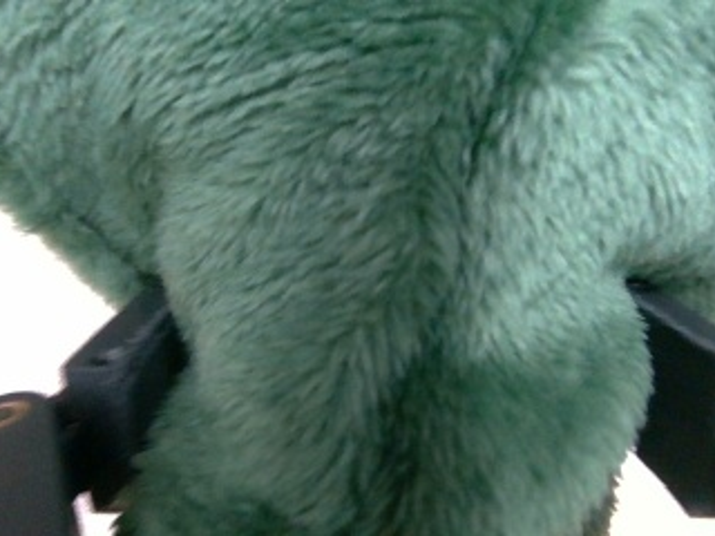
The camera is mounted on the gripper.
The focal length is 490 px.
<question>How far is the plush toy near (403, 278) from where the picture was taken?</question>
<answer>about 7.3cm</answer>
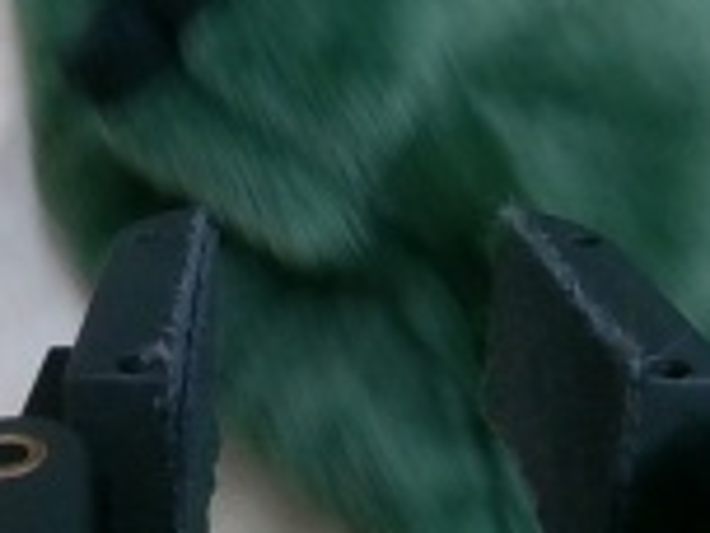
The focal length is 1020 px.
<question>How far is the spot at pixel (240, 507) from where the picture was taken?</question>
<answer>about 17.8cm</answer>
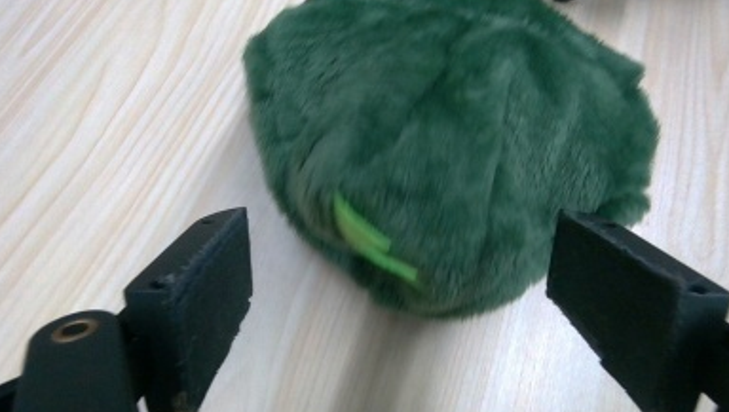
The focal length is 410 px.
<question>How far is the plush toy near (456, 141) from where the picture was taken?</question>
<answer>about 11.0cm</answer>
